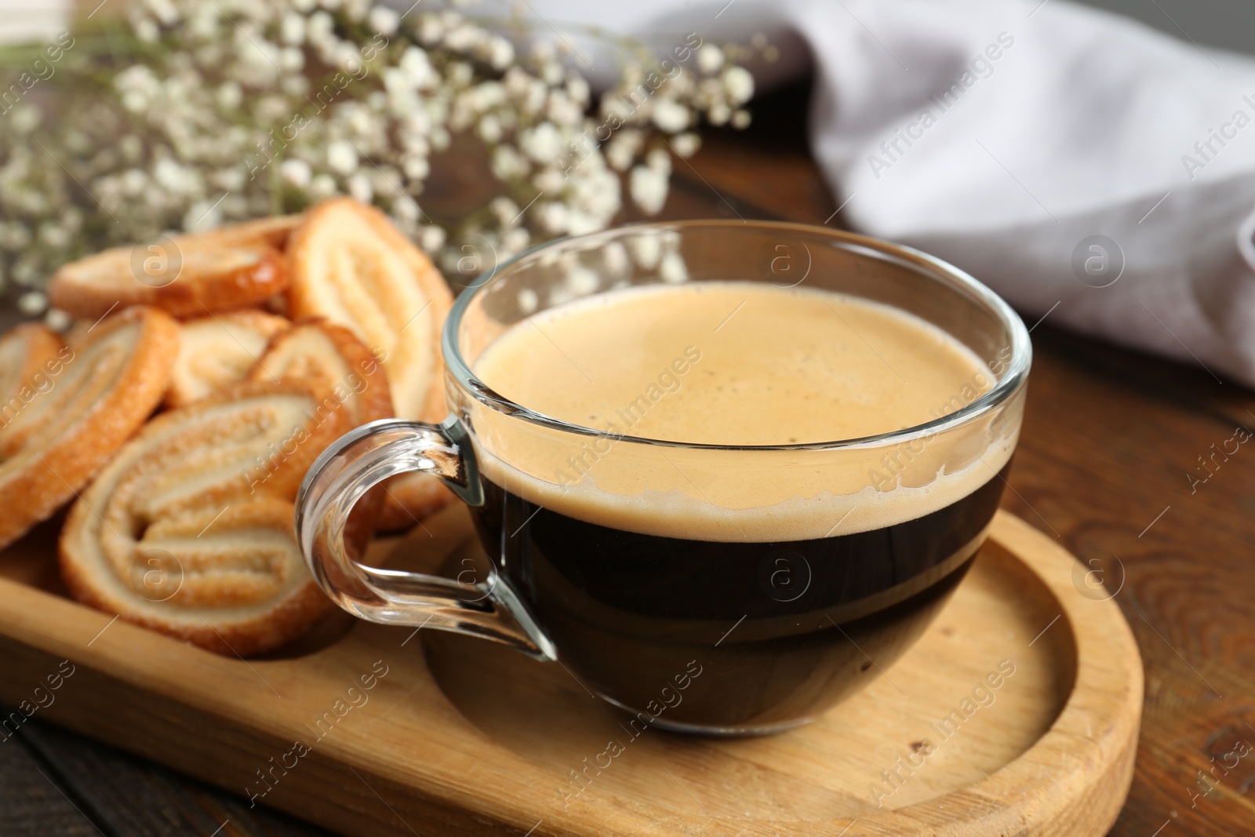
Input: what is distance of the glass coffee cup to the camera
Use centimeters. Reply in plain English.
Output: Somewhere near 26.1 cm.
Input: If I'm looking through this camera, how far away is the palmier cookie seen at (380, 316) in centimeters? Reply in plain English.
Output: Estimated at 37.9 cm.
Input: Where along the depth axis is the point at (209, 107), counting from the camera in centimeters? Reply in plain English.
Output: It's about 48.7 cm away.
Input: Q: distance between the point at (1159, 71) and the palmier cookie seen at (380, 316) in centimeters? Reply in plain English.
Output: Close to 25.1 cm.
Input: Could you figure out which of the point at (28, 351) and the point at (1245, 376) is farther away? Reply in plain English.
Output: The point at (1245, 376) is further away.
